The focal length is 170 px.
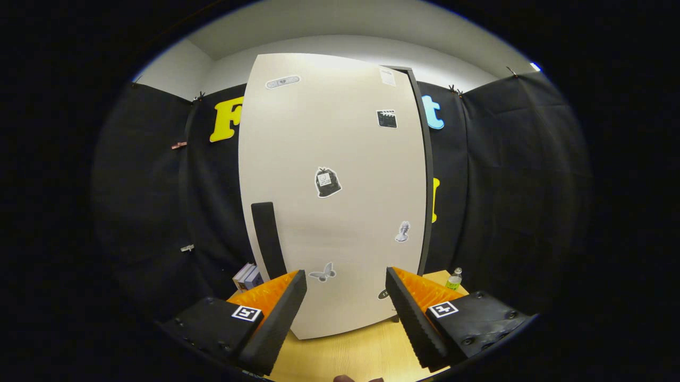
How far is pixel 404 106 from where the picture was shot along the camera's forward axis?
0.311 m

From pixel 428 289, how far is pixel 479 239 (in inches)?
42.73

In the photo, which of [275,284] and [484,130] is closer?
[275,284]

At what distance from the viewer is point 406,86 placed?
1.013 feet

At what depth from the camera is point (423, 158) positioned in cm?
33.8

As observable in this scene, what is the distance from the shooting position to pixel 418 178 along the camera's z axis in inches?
13.30

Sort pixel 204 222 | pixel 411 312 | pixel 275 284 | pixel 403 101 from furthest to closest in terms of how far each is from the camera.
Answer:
pixel 204 222
pixel 403 101
pixel 275 284
pixel 411 312

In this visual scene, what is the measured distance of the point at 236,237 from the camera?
0.759m

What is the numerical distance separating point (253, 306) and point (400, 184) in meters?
0.318

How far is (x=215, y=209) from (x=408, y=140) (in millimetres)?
922

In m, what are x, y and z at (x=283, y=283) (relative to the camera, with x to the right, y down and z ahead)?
(-0.049, 0.080, 0.120)

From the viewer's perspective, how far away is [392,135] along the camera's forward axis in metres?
0.308

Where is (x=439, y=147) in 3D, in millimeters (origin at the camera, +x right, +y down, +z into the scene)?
(548, -331, 856)

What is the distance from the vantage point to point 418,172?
33.6 centimetres

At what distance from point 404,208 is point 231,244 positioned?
87.6 cm

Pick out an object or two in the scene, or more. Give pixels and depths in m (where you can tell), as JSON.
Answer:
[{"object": "bottle", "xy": [454, 278], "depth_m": 0.537}, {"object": "cabinet door", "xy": [332, 185]}, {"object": "wooden worktop", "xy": [345, 355]}, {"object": "dark upright handle", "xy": [268, 239]}]

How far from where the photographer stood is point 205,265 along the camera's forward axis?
28.36 inches

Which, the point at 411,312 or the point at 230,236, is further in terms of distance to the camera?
the point at 230,236
